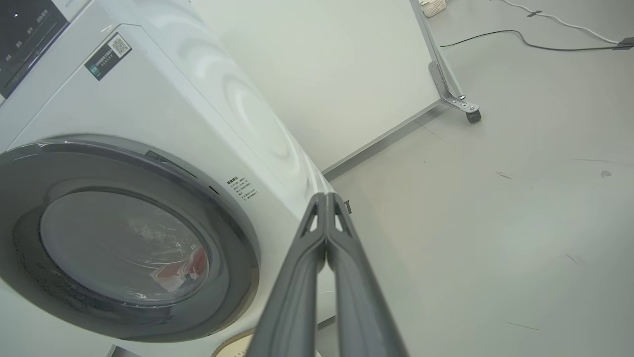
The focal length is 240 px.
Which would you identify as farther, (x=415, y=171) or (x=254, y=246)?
(x=415, y=171)

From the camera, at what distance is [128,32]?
0.966 ft

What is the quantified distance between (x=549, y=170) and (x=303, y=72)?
77.4 cm

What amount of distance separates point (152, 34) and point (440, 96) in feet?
3.147

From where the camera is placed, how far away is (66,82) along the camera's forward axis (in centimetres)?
30.9

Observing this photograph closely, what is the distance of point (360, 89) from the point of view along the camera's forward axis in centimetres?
90.0

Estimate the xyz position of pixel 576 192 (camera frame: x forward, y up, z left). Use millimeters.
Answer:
(495, 11, -562)

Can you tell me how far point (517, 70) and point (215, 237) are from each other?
4.015ft

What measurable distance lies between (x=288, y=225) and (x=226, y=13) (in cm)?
73.8

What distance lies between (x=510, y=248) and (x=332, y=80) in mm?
740

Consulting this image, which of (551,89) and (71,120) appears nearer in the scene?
(71,120)

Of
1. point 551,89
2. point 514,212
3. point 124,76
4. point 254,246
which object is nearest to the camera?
point 124,76

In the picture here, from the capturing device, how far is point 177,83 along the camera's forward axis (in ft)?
1.090

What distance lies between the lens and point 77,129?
33.1 cm

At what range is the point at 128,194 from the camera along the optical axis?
0.376 metres

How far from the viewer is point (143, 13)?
334mm

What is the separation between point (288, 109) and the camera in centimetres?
91.2

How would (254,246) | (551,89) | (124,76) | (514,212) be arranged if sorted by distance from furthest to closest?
(551,89)
(514,212)
(254,246)
(124,76)

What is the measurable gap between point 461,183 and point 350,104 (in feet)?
1.587

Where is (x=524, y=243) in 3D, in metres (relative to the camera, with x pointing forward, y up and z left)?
(0.492, -0.095, -0.434)

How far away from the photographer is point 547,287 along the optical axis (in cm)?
41.7

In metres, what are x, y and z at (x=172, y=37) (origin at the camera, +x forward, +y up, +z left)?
(0.371, 0.251, 0.226)

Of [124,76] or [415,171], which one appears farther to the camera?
[415,171]
